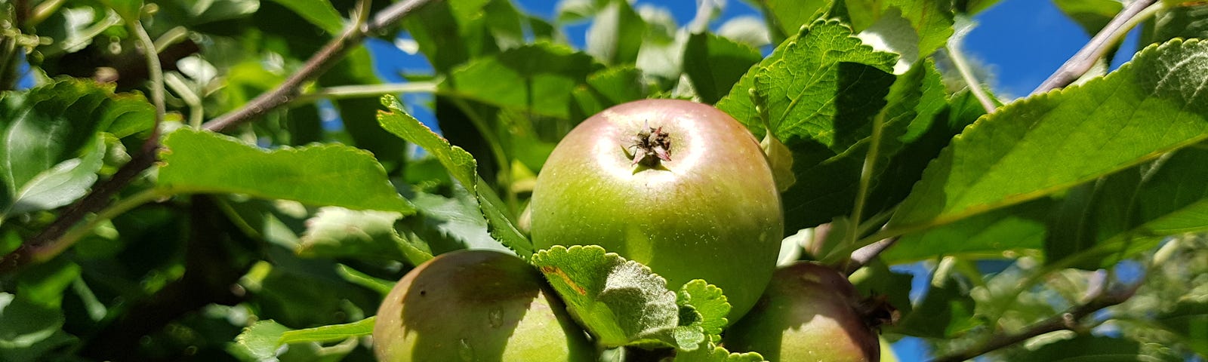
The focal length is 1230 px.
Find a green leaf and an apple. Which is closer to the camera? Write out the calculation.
Green leaf: at (275, 172), depth ≈ 36.5 cm
Apple: at (666, 196), depth ≈ 29.0 cm
Depths: 29.0 < 36.5
Answer: apple
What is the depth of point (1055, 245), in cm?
38.8
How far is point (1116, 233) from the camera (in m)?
0.380
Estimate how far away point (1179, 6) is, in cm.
37.1
